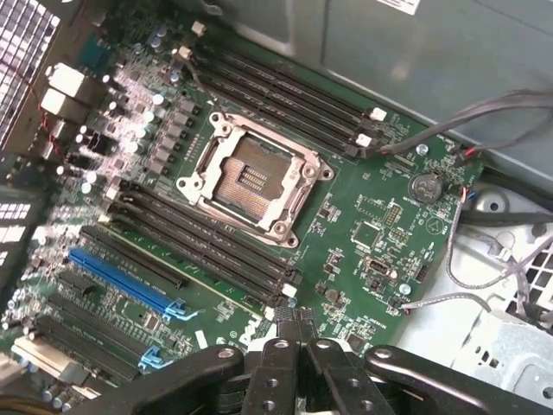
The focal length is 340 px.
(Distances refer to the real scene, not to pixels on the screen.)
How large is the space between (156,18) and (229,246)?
0.619 ft

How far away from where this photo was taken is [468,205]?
0.255 meters

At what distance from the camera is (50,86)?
0.245 metres

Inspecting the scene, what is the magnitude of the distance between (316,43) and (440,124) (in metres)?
0.097

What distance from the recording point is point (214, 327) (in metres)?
0.258

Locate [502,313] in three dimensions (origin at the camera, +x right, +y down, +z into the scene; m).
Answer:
(0.120, 0.054, 0.178)

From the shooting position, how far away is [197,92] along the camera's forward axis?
0.262 m

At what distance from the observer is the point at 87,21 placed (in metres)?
0.250

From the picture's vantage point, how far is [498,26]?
0.132 m

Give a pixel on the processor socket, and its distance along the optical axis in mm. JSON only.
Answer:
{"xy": [250, 177], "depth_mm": 255}

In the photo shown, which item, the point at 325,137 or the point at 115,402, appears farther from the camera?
the point at 325,137

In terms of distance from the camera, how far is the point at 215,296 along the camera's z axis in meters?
0.258

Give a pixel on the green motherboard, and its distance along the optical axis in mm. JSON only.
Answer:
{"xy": [381, 225], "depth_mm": 247}

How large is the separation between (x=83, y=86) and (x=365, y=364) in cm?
26.0

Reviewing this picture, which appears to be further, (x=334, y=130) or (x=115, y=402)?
(x=334, y=130)

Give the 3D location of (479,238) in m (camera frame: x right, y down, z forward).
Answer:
(0.154, 0.020, 0.254)

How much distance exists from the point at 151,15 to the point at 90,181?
0.457 feet

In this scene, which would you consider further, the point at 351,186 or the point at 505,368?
the point at 351,186

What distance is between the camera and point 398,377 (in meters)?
0.092
